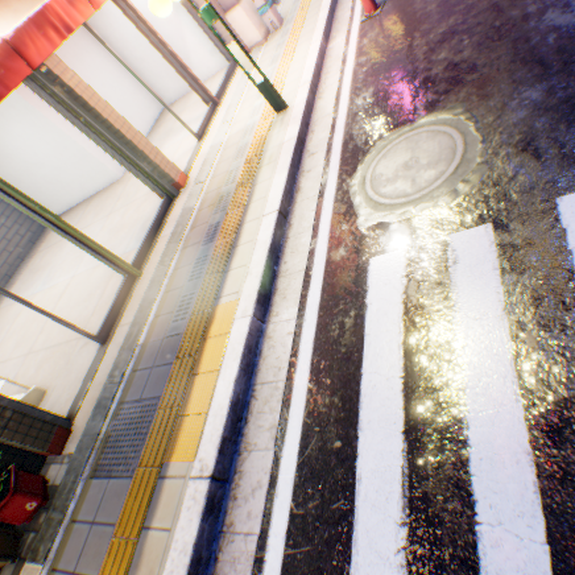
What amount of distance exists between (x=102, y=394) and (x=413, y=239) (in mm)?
3665

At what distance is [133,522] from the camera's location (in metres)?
3.50

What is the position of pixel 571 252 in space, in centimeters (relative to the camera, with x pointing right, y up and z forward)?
(187, 23, 262)

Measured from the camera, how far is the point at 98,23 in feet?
31.0

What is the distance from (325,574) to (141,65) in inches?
431

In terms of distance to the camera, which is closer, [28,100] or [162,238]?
[162,238]

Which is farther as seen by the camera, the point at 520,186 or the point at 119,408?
the point at 119,408

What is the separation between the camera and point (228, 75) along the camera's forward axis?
346 inches

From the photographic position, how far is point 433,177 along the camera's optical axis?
3792mm

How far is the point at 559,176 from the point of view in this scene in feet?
9.72

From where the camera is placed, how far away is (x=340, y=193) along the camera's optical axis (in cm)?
456

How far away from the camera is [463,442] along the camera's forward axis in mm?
2472

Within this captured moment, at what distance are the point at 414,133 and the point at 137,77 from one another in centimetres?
486

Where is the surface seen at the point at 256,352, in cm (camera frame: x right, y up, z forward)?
(-27, -58, 395)

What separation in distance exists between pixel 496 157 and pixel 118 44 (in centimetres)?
967

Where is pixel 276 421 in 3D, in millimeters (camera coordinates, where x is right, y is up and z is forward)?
(-71, -1042, 3425)

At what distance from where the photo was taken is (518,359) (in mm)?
2504

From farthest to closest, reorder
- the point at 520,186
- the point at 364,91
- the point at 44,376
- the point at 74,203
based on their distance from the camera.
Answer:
the point at 74,203
the point at 44,376
the point at 364,91
the point at 520,186

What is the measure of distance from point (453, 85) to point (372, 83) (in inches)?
55.0

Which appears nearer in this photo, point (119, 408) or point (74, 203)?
point (119, 408)

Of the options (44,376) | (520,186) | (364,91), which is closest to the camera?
(520,186)

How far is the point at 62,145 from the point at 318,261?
24.4ft

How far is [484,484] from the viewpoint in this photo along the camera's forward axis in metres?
2.30
